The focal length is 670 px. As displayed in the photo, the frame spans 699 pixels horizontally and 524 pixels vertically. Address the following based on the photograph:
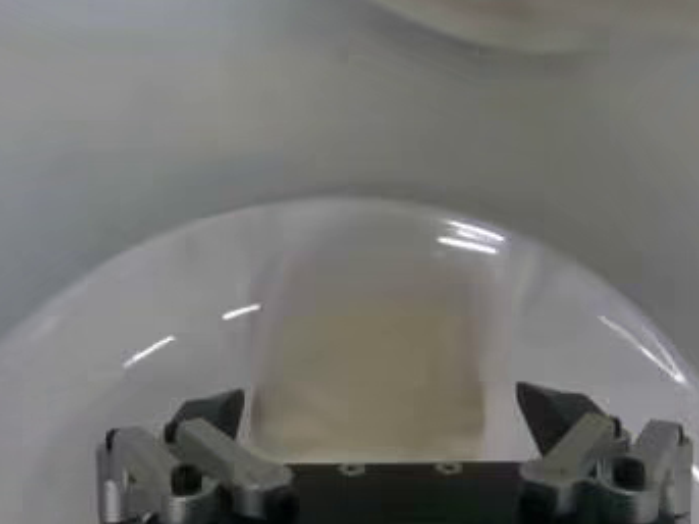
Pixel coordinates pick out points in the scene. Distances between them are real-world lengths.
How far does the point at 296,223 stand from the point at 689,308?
159mm

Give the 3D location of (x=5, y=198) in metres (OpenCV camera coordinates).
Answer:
(-0.121, -0.022, 0.235)

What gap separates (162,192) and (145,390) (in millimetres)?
70

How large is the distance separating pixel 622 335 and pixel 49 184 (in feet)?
0.69

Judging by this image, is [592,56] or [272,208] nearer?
[272,208]

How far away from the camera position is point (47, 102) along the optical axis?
23.7 cm

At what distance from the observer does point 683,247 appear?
0.26 m

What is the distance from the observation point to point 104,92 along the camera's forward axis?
239mm

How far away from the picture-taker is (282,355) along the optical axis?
23.6cm

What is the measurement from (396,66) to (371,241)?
7.1 cm

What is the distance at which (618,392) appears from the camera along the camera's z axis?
0.24 meters

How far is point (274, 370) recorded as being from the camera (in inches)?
9.32

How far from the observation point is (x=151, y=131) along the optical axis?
0.24 metres

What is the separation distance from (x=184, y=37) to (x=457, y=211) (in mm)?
119

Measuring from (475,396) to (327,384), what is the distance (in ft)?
0.18

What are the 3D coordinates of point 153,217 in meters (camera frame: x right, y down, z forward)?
(-0.070, -0.016, 0.241)

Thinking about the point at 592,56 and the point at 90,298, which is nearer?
the point at 90,298

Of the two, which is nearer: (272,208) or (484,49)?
(272,208)

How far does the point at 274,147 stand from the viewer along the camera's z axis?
0.807 ft

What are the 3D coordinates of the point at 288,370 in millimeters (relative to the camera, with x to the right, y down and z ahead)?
(-21, 38, 237)

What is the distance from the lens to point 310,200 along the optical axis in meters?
0.22
